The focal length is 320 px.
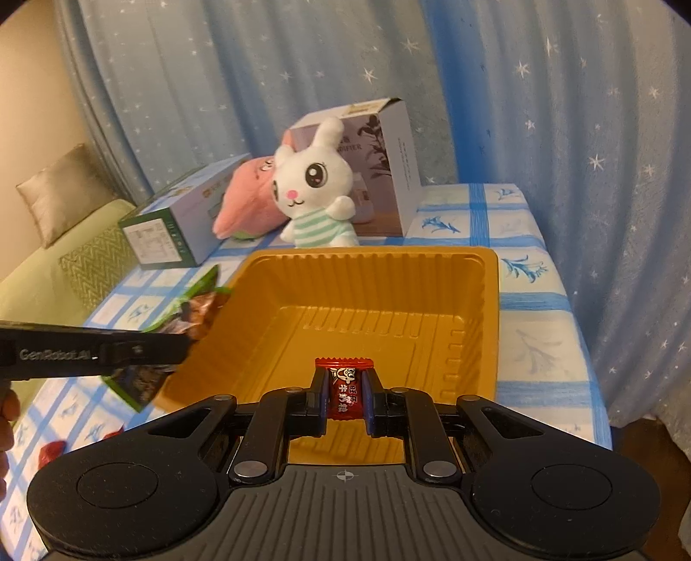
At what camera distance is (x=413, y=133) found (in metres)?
0.525

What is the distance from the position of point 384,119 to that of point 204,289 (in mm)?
306

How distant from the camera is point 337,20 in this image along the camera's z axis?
405 mm

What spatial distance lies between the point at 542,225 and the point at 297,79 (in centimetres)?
60.2

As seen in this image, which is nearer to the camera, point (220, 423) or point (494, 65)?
point (220, 423)

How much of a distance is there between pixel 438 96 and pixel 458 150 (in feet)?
0.370

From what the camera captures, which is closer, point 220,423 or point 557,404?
point 220,423

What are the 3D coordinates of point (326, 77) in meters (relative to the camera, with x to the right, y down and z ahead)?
(-0.039, -0.483, 0.585)

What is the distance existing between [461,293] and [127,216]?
64.4cm

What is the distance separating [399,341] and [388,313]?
0.039 m

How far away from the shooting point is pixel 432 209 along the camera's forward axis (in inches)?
19.54

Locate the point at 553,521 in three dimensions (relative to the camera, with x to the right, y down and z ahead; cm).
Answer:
(3.5, 3.8, 3.6)

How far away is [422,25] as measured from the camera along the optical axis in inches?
15.11

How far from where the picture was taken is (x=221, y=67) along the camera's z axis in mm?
644

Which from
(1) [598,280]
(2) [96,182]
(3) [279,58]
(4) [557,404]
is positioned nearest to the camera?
(4) [557,404]

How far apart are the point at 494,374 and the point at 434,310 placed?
132 millimetres

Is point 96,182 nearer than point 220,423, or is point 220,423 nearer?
point 220,423

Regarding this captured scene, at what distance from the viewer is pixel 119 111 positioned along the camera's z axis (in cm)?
95.0

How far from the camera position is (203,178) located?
587 mm

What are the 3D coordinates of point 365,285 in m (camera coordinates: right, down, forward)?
(0.022, -0.013, 0.331)

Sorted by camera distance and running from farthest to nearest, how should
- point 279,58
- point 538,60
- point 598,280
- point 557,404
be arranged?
point 279,58
point 598,280
point 538,60
point 557,404

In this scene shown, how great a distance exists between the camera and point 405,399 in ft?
0.299

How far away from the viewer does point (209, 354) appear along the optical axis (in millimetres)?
302
